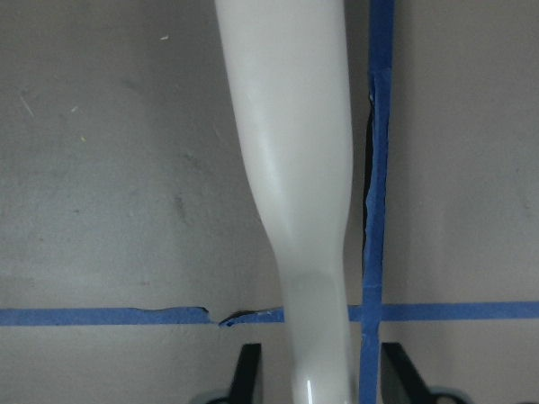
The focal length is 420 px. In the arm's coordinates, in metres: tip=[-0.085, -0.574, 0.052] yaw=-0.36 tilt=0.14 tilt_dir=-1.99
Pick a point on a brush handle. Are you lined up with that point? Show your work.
Brush handle: pixel (284, 45)
Spot straight below the gripper: (320, 367)
Offset right in the image ≈ -0.010 m
Offset up in the image ≈ 0.116 m
Image right, in the arm's axes = (cos(yaw), sin(yaw)) = (cos(-0.36), sin(-0.36)) = (0.936, -0.352)
Image up, in the arm's axes = (-sin(yaw), cos(yaw)) = (0.352, 0.936)
Move = offset right * image right + offset up * image up = -0.010 * (0.936, -0.352) + 0.116 * (0.352, 0.936) = (0.031, 0.112) m
Goal = tip + move = (-0.085, -0.574) + (0.031, 0.112) = (-0.054, -0.462) m
Distance to move = sqrt(0.031^2 + 0.112^2) = 0.116 m
Lined up (within 0.02 m)? 0.116 >= 0.02, so no
